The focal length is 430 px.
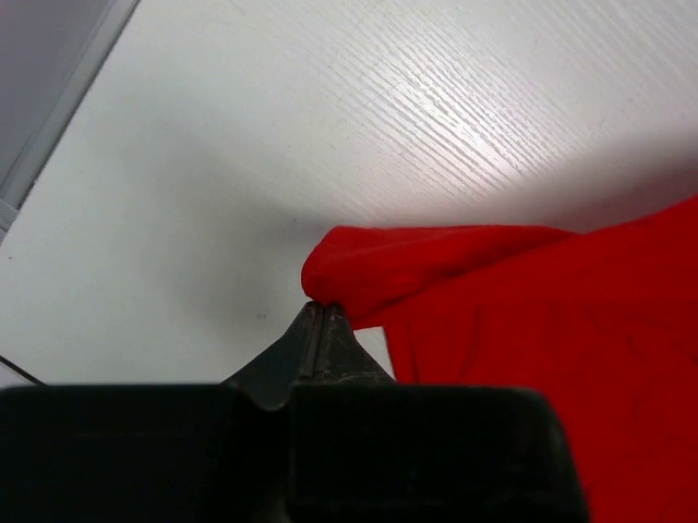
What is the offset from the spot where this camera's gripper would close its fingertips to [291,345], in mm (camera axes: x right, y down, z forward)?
(-6, 3, -47)

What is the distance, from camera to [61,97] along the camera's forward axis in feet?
0.79

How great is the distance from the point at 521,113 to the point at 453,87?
0.04 m

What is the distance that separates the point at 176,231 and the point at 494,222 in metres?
0.19

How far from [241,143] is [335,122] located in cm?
5.5

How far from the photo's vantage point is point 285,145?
0.799ft

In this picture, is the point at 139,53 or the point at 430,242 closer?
the point at 430,242

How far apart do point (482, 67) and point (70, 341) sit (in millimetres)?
304

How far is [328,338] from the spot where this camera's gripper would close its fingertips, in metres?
0.04

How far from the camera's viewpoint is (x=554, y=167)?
0.24m

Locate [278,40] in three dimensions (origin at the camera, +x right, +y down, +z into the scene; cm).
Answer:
(-3.4, -12.2, 23.0)

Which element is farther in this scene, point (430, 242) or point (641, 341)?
point (641, 341)

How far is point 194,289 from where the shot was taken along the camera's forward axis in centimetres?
26.7

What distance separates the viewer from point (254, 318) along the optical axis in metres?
0.27

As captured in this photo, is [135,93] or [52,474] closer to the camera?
[52,474]

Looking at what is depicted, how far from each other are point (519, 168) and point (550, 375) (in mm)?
124

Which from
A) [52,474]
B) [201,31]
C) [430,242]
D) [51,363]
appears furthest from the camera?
[51,363]

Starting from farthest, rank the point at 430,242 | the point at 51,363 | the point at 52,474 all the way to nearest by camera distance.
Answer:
the point at 51,363 → the point at 430,242 → the point at 52,474

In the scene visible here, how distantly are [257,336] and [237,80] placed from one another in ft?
0.50

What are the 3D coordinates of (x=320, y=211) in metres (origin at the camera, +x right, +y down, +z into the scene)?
(-0.012, -0.032, 0.252)

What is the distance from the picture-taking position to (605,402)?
0.869ft

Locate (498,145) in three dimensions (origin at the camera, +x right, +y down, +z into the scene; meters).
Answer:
(0.089, -0.067, 0.239)

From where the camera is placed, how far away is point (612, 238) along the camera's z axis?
229 mm

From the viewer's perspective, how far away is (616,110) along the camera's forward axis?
0.23m

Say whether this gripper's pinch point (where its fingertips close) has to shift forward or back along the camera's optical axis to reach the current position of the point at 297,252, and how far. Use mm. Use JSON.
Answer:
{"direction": "forward", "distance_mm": 110}

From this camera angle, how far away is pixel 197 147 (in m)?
0.25

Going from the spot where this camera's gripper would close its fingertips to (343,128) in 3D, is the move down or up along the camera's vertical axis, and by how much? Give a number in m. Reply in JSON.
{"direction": "up", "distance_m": 0.094}
